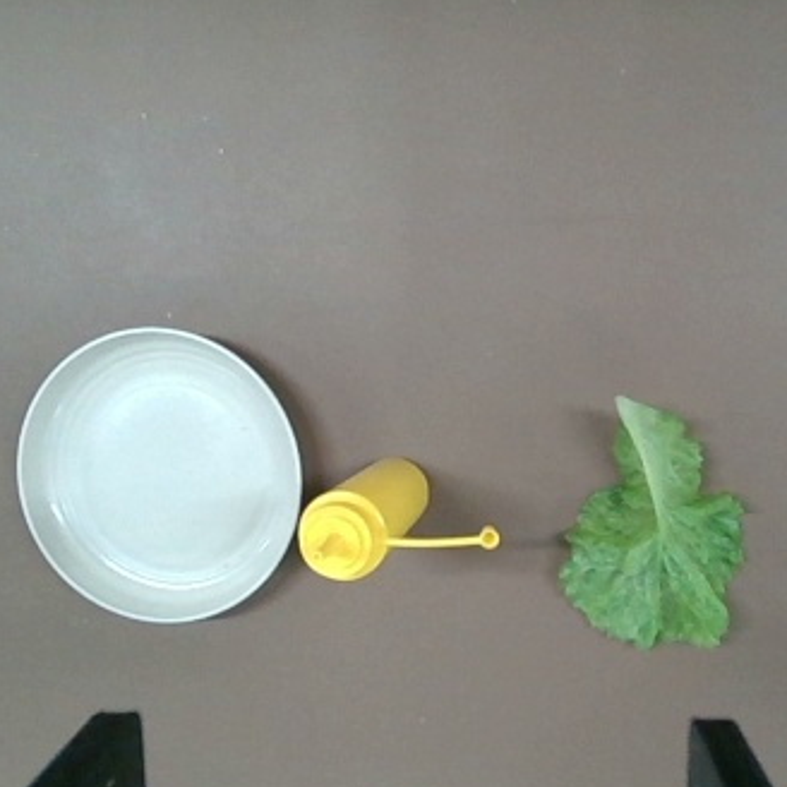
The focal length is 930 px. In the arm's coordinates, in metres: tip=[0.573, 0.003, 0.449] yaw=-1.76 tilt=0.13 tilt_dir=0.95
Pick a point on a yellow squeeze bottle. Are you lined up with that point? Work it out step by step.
Yellow squeeze bottle: pixel (361, 519)
Spot straight below the gripper: (542, 449)
Offset right in the picture ≈ -0.086 m
Offset up in the picture ≈ -0.019 m
Picture right, in the arm's axes = (cos(yaw), sin(yaw)) = (cos(-1.76), sin(-1.76)) = (-0.188, -0.982)
Picture up, in the arm's axes = (-sin(yaw), cos(yaw)) = (0.982, -0.188)
Move = offset right * picture right + offset up * picture up = -0.086 * (-0.188, -0.982) + (-0.019) * (0.982, -0.188) = (-0.002, 0.088) m
Goal = tip + move = (0.573, 0.003) + (-0.002, 0.088) = (0.571, 0.091) m
Length of the move = sqrt((-0.002)^2 + 0.088^2) = 0.088 m
Lined up (within 0.02 m)? 0.088 >= 0.02, so no
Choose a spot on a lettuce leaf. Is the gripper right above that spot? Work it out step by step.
Lettuce leaf: pixel (649, 572)
Spot straight below the gripper: (542, 449)
Offset right in the picture ≈ 0.068 m
Offset up in the picture ≈ -0.078 m
Picture right, in the arm's axes = (cos(yaw), sin(yaw)) = (cos(-1.76), sin(-1.76)) = (-0.188, -0.982)
Picture up, in the arm's axes = (-sin(yaw), cos(yaw)) = (0.982, -0.188)
Move = offset right * picture right + offset up * picture up = 0.068 * (-0.188, -0.982) + (-0.078) * (0.982, -0.188) = (-0.089, -0.052) m
Goal = tip + move = (0.573, 0.003) + (-0.089, -0.052) = (0.484, -0.049) m
Length of the move = sqrt((-0.089)^2 + (-0.052)^2) = 0.103 m
Lined up (within 0.02 m)? 0.103 >= 0.02, so no
